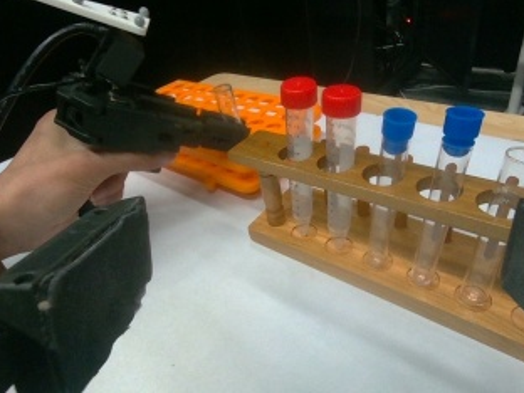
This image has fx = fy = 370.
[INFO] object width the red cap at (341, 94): 1.9 centimeters
